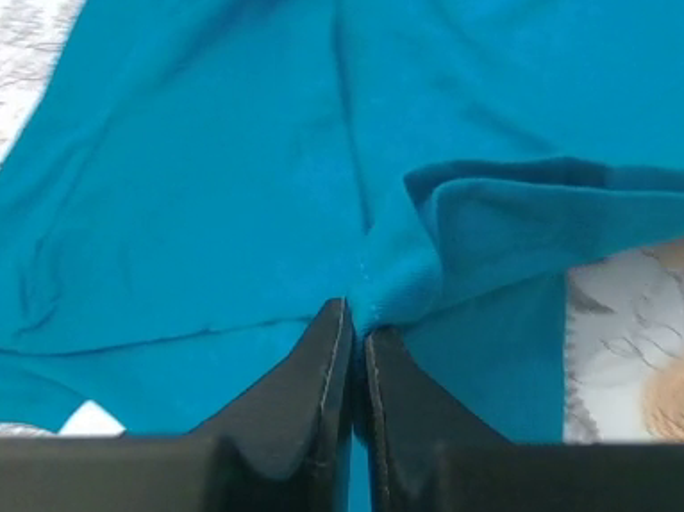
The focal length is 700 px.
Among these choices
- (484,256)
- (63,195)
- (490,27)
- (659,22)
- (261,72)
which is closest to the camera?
(484,256)

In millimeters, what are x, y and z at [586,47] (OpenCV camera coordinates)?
(97, -83, 272)

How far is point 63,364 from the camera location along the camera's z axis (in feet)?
1.130

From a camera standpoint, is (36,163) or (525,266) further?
(36,163)

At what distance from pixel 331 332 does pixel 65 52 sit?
317 millimetres

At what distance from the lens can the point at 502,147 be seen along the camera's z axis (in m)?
0.279

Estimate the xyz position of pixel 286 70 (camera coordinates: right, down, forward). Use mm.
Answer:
(-25, -85, 319)

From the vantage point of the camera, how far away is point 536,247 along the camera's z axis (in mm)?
180

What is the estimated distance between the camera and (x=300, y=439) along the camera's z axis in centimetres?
7.8

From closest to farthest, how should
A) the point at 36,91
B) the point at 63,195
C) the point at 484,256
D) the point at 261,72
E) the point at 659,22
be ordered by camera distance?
1. the point at 484,256
2. the point at 659,22
3. the point at 261,72
4. the point at 63,195
5. the point at 36,91

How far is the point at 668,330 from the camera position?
0.246 m

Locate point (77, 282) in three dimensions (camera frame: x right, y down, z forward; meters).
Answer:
(-0.131, 0.013, 0.350)

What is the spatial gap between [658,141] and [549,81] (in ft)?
0.169

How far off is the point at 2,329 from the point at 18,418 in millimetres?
45

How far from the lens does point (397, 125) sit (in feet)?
0.977

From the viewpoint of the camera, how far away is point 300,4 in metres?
0.321

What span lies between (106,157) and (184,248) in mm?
70

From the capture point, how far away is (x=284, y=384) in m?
0.098

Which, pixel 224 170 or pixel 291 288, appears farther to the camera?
pixel 224 170

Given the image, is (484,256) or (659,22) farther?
(659,22)

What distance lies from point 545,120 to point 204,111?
0.524 feet

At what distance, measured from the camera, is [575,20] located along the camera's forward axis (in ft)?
0.903

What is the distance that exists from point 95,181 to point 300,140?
11.6 cm
